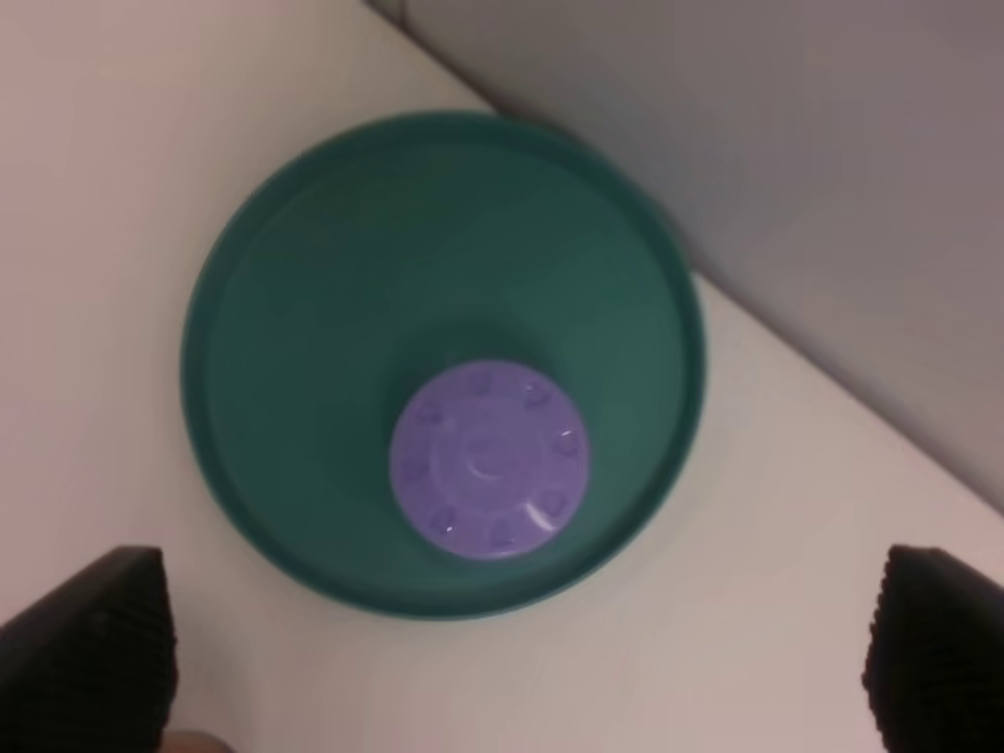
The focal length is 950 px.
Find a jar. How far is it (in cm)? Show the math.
Position in the image: (488, 458)
Edge pixels: (389, 459), (589, 459)
Apparent size = 589 - 389 = 200 px
Real size ≈ 8.0 cm
Depth = focal length * real size / apparent size = 950 * 8.0 / 200 = 38.0 cm
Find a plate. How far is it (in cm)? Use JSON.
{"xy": [300, 314], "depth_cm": 42.1}
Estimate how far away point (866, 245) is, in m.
0.348
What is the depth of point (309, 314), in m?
0.421
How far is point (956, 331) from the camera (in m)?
0.350
